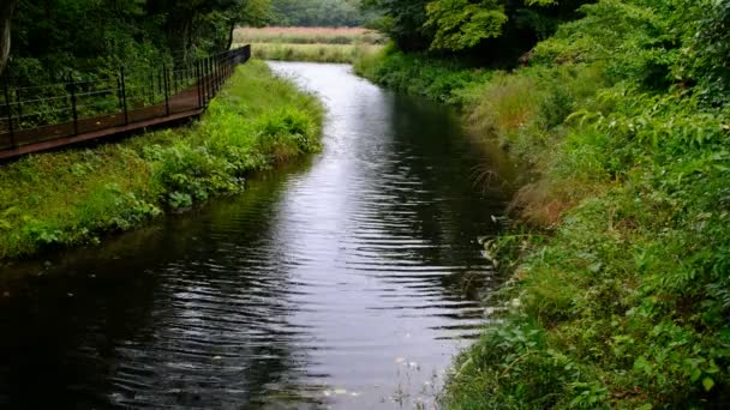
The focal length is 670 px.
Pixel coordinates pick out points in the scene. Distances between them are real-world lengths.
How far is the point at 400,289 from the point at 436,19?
25.6m

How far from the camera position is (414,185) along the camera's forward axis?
1490 cm

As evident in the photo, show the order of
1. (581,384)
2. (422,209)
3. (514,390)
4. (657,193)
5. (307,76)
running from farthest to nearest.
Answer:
(307,76), (422,209), (657,193), (514,390), (581,384)

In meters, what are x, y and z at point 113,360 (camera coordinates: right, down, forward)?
(-2.59, 1.60, 6.87)

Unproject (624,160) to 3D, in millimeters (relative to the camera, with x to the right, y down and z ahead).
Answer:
(4190, -726, 10766)

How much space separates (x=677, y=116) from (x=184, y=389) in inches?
189

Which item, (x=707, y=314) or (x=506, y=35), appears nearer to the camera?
(x=707, y=314)

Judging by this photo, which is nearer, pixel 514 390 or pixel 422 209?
pixel 514 390

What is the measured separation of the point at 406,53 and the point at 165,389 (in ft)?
121

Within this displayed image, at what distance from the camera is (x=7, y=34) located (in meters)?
10.1

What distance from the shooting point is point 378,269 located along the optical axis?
380 inches

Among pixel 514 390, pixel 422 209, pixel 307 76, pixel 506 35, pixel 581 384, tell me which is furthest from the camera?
pixel 307 76

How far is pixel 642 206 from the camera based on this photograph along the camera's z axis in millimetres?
7895

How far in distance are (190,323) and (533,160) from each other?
34.1ft

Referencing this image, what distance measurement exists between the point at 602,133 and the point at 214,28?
2251 centimetres

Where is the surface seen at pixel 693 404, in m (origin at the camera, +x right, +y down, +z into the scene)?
(2.12, 1.29, 4.31)

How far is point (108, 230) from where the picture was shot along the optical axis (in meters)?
10.9

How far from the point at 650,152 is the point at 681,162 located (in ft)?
11.4

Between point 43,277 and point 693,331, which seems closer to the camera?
point 693,331

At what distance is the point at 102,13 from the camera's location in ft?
59.3

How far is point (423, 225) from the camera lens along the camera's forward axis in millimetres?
11750

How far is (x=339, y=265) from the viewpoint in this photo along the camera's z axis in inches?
387

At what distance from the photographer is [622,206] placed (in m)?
8.30
